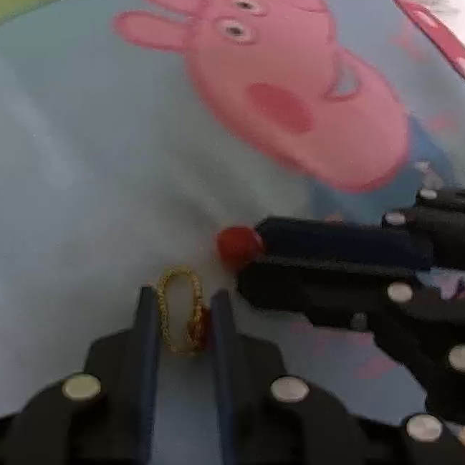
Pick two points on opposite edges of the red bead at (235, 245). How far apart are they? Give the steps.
Physical size ≈ 1.5 cm
Opposite edges: (219, 258), (255, 230)
Size in pixels = √((255 - 219)² + (258 - 230)²) = 46 px
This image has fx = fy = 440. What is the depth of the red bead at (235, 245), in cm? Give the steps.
Distance from the camera = focal length · physical size / size in pixels = 440 · 1.5 / 46 = 14.3 cm
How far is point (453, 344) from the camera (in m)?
0.091
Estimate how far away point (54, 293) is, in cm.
12.3
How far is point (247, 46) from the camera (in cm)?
21.9
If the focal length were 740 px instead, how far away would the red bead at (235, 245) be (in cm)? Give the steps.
Distance from the camera = focal length · physical size / size in pixels = 740 · 1.5 / 46 = 24.1 cm
